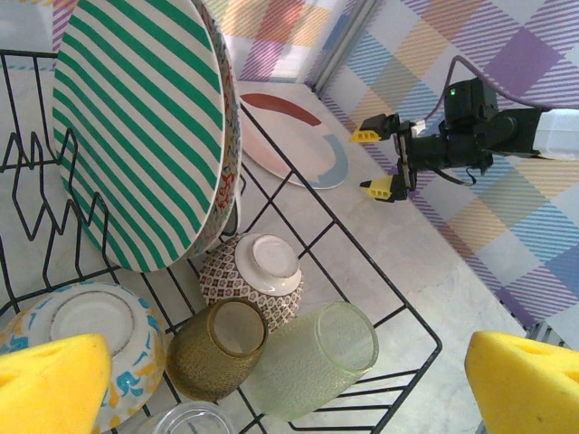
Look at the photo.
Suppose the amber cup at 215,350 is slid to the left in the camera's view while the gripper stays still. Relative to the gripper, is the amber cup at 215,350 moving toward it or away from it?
away from it
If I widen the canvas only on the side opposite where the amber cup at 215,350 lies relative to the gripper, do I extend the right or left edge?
right
